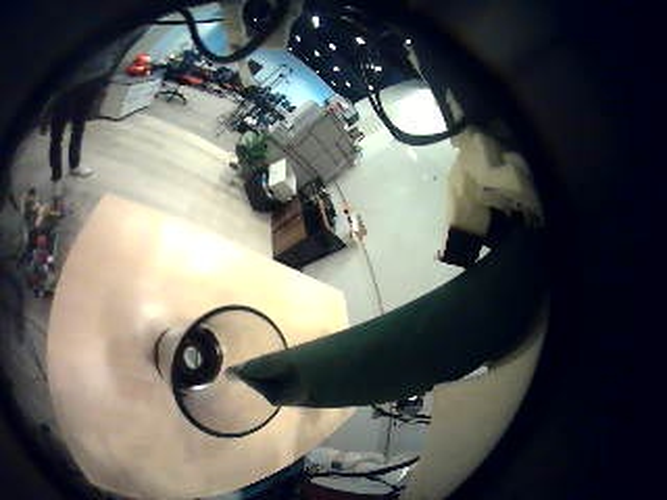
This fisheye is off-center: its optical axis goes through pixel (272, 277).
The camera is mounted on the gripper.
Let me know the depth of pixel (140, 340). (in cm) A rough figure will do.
23 centimetres.
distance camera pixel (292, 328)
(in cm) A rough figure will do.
54 centimetres.
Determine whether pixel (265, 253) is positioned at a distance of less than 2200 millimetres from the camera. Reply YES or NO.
YES.
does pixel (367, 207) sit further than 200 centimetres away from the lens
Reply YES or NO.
NO.
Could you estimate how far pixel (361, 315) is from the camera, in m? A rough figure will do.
1.23 metres.
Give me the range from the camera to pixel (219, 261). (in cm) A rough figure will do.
42 centimetres.
